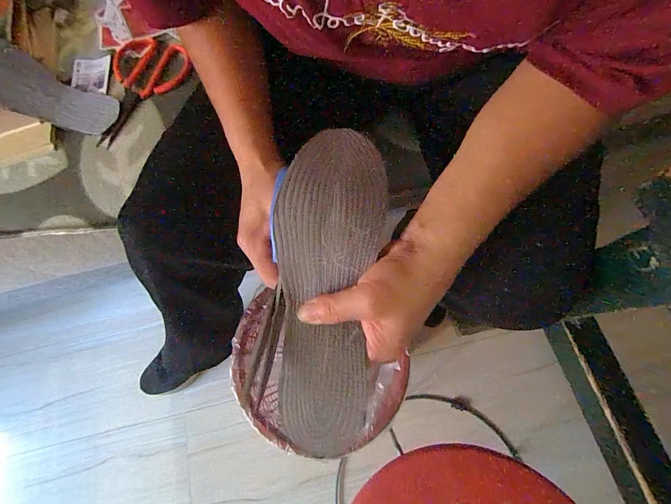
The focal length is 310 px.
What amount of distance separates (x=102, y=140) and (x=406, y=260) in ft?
1.407

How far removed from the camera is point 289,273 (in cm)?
23.2

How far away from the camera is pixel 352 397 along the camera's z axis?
0.685 feet

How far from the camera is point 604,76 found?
0.194m

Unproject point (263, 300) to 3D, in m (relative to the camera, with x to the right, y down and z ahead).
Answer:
(-0.112, 0.076, 0.488)

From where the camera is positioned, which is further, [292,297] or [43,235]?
[43,235]

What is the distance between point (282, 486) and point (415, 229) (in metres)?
0.642

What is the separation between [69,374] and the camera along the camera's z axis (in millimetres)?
745

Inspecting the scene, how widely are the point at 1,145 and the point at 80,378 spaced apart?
0.591 m

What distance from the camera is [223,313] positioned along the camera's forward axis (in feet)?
1.630

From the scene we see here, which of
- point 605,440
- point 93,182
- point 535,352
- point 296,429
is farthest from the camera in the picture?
point 535,352

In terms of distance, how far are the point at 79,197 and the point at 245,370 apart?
0.318 metres

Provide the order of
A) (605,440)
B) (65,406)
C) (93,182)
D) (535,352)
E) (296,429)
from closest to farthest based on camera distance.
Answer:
(296,429) → (605,440) → (93,182) → (535,352) → (65,406)

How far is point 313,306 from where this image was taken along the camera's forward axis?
8.75 inches

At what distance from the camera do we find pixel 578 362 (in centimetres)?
29.3

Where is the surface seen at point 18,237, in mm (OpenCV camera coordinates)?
(-399, -18, 393)

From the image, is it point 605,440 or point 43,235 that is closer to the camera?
point 605,440

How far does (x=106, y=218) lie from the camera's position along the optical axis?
0.393 m

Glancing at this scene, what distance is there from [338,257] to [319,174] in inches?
2.63

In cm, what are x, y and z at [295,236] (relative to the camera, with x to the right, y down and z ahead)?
(-3.0, -1.1, 23.1)

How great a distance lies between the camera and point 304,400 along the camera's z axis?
215 millimetres

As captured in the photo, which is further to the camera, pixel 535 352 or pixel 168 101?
pixel 535 352

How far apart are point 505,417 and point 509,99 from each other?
1.979ft
